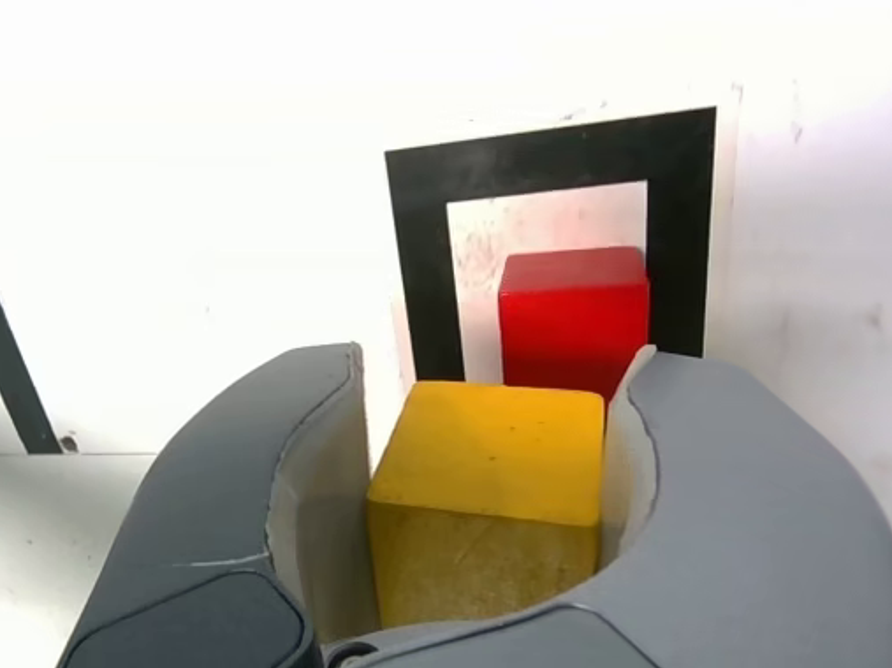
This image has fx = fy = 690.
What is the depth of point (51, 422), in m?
0.31
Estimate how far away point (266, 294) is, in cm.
25.3
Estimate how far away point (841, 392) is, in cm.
22.2
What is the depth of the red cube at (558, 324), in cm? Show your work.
Physical size ≈ 4.0 cm
Edges: (500, 324), (648, 324)
Size in pixels = 648 − 500 = 148 px
Depth = focal length × physical size ÷ size in pixels = 690 × 4.0 ÷ 148 = 18.6 cm
